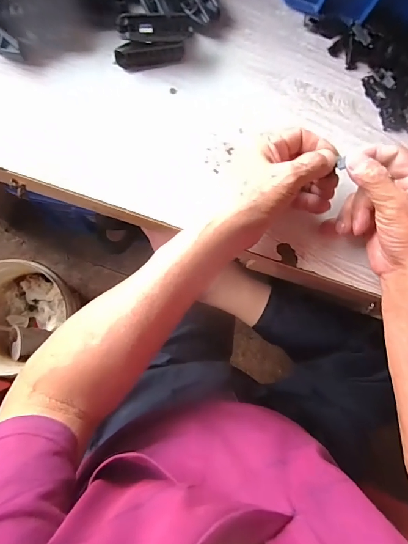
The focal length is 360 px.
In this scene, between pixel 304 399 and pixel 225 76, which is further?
pixel 304 399

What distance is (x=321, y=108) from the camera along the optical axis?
401mm

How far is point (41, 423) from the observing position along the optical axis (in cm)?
27.5

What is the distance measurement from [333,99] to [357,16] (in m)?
0.089

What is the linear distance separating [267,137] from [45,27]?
243mm

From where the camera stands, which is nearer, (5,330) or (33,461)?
(33,461)

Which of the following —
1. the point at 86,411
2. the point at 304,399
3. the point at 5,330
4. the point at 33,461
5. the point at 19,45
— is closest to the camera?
the point at 33,461

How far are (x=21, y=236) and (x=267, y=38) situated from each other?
3.024ft

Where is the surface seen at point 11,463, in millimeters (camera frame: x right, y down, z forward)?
(-128, 127, 240)

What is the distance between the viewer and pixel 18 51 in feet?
1.149

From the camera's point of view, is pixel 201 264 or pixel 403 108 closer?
pixel 201 264

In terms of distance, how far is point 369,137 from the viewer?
407 millimetres

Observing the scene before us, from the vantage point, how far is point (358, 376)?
1.774 ft

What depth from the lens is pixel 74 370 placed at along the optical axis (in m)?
0.297

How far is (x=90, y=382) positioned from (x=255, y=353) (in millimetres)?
360

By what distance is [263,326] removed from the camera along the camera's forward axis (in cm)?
60.3

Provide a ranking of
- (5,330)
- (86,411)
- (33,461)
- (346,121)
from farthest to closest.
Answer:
1. (5,330)
2. (346,121)
3. (86,411)
4. (33,461)

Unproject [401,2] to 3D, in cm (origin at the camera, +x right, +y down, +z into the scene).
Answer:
(21.2, -29.0, 38.8)

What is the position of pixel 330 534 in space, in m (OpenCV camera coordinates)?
(0.085, 0.177, 0.244)

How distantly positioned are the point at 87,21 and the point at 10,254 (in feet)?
2.842

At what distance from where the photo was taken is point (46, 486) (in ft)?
0.764

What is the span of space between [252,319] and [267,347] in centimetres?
6.3

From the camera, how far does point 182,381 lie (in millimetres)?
479
